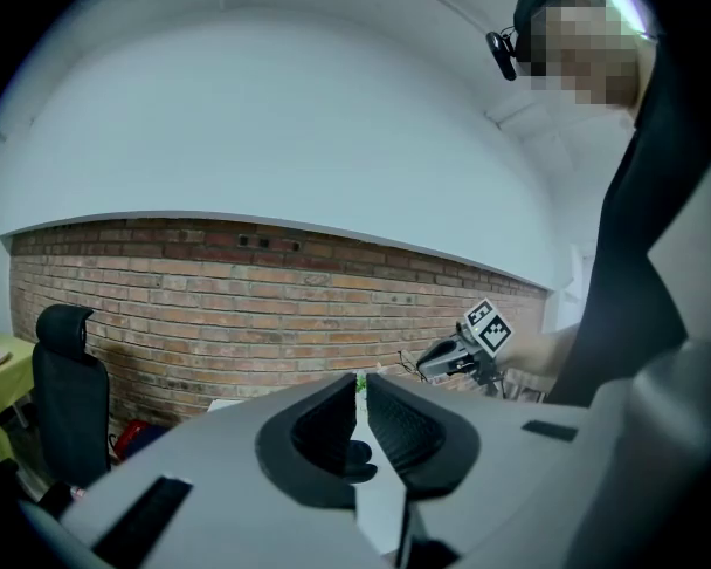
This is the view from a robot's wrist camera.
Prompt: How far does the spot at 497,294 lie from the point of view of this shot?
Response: It's about 116.7 cm away.

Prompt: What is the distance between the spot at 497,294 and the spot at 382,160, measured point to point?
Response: About 127.9 cm.

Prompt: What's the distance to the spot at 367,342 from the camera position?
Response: 76.4 cm, roughly.

